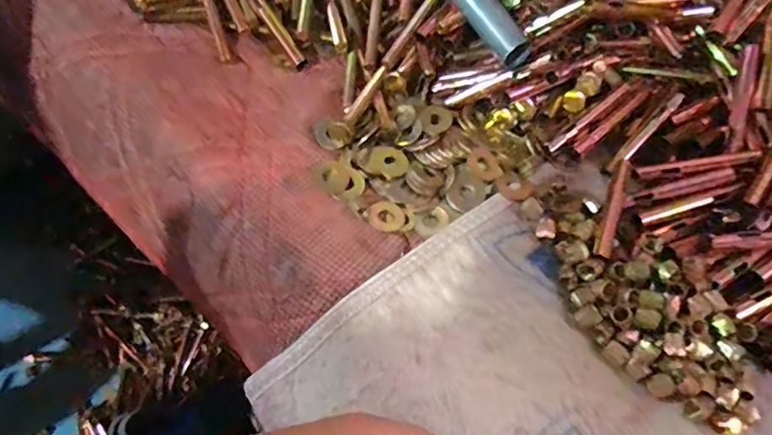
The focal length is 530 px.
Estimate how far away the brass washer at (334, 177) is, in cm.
35.5
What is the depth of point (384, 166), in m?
0.365
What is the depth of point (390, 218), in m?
0.344
